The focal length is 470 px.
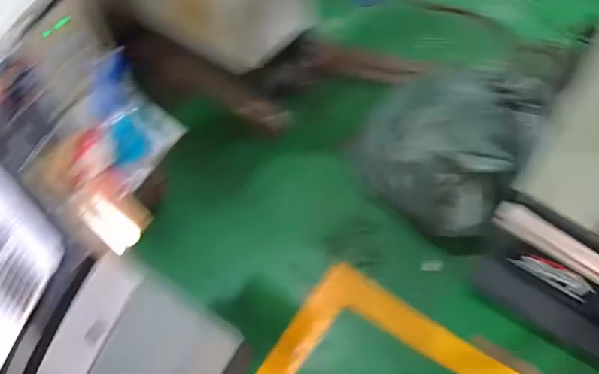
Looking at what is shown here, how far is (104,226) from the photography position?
1.986ft

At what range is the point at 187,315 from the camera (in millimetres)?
1061

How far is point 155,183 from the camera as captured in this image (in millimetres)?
1651

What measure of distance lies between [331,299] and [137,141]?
37.84 inches

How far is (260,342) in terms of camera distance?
148.9cm

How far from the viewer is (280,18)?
1.413 m

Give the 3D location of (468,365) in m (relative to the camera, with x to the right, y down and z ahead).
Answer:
(0.531, 0.601, 1.383)

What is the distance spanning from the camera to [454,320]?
4.956 feet

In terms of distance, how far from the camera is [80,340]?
0.552 m

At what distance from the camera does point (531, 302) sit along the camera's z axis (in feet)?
4.228

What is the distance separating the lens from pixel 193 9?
1.419 meters

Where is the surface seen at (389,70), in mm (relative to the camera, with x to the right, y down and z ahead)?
(309, -417, 1611)

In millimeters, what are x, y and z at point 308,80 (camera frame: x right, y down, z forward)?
(23, -425, 1848)
